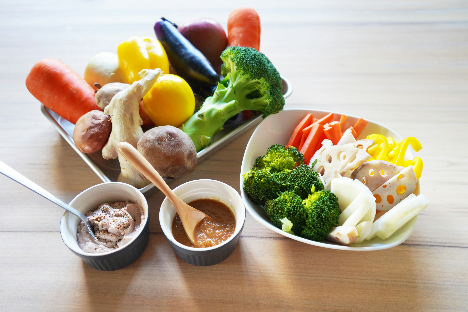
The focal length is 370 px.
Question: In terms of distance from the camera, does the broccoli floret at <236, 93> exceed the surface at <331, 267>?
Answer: yes

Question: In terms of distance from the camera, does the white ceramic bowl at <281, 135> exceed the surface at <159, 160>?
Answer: yes

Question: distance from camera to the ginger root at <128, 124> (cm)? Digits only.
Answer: 37.4

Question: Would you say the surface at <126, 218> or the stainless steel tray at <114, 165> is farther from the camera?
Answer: stainless steel tray at <114, 165>

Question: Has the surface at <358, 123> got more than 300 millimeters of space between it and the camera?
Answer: yes

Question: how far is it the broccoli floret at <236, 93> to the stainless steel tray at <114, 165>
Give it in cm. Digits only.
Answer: 15.6

